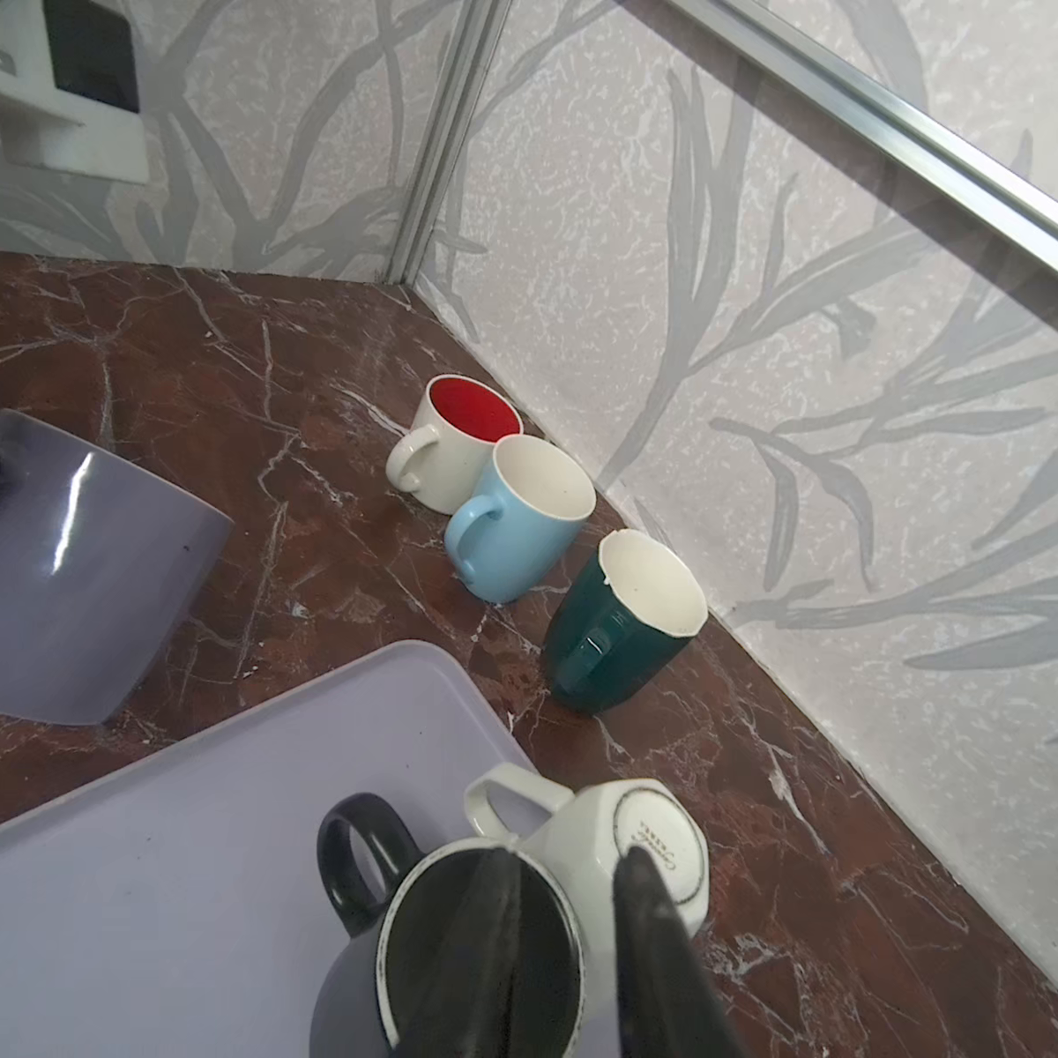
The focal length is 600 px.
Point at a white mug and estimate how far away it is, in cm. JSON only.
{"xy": [437, 460], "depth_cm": 46.9}
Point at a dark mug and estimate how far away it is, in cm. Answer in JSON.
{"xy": [631, 611], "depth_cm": 36.0}
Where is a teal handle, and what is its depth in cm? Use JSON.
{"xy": [479, 509], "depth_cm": 38.5}
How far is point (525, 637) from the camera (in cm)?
46.2
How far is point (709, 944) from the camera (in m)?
0.367
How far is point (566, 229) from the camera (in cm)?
66.1
